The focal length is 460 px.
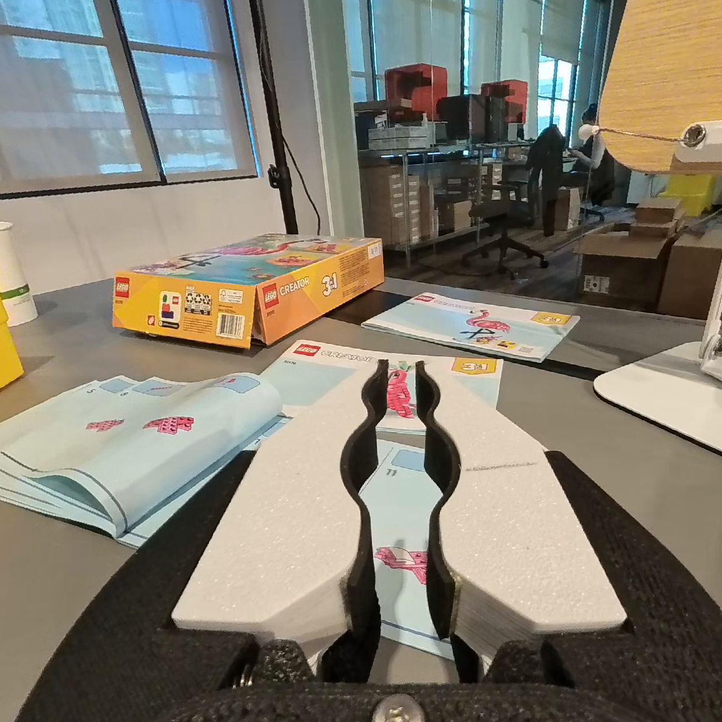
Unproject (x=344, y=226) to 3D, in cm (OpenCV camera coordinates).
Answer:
(-10.0, -101.9, 377.5)

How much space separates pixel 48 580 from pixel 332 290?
393mm

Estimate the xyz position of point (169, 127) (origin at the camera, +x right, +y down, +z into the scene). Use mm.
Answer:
(-1151, -1402, 3127)

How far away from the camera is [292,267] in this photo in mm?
499

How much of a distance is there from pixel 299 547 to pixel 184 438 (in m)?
0.22

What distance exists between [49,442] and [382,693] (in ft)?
1.17

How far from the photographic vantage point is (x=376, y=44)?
4.21 metres

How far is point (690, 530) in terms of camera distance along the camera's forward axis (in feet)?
0.66

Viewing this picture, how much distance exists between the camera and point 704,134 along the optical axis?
0.26 meters

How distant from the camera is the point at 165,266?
53.9 centimetres

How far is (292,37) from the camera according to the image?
3232 millimetres

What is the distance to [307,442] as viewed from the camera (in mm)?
99

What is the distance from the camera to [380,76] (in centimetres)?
431.4

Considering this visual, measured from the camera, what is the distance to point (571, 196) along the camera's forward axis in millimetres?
4304

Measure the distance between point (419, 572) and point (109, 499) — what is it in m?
0.15

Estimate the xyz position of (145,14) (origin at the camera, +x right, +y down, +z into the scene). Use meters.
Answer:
(-1.193, -1.927, 2.953)
